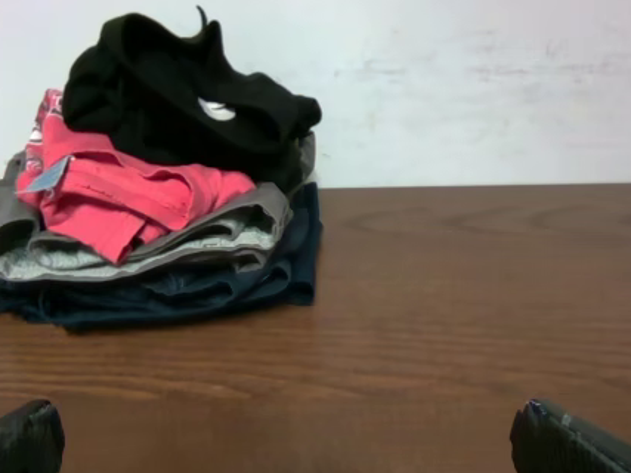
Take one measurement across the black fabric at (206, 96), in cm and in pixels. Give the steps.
Actual size: about 20.9 cm
Edges: (72, 68), (318, 121)
Apparent size = sqrt((318 - 72)^2 + (121 - 68)^2) = 252 px
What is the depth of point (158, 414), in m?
0.313
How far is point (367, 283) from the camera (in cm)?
43.5
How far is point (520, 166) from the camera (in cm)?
59.9
